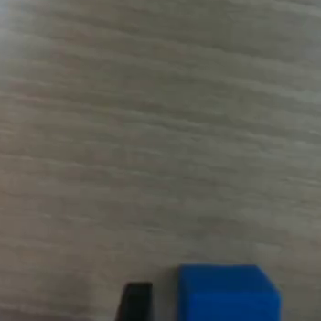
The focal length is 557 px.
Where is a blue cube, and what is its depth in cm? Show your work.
Position in the image: (230, 303)
Endpoints: (177, 293), (278, 293)
Span in the image = 278 - 177 = 101 px
True span ~ 2.9 cm
Depth = focal length * true span / span in the image = 557 * 2.9 / 101 = 16.0 cm
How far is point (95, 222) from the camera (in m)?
0.169
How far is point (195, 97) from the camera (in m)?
0.172
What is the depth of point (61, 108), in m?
0.168
